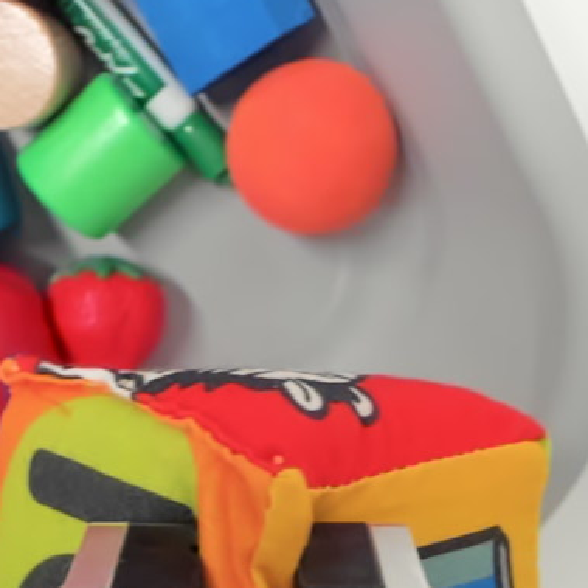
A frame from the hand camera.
In the camera's view, which way would the blue cube near (213, 16) need to slide to line up with the orange ball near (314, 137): right or left?
right
If the photo were rotated 180 degrees, would the orange ball be to the left or right of the blue cube near (213, 16)?
left
Sweeping your gaze up the frame from its lower edge, which would you notice first, the orange ball or the blue cube near (213, 16)?
the orange ball
